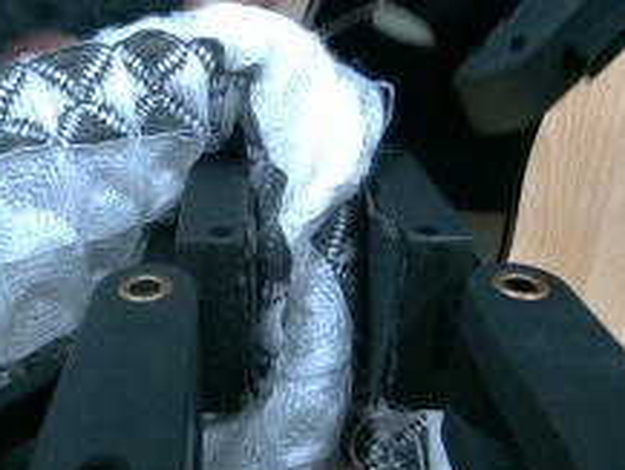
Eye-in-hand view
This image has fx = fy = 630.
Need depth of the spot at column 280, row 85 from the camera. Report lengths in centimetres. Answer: It's 8.6 cm away.
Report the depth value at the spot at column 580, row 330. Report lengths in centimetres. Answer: Close to 7.0 cm.
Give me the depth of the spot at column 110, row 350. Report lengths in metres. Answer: I'd estimate 0.061 m.
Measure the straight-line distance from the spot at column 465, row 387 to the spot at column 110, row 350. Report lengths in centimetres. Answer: Around 4.2 cm.
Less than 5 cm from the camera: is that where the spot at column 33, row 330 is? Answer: Nope.
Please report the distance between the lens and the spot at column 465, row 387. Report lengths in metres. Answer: The spot at column 465, row 387 sits about 0.078 m away.
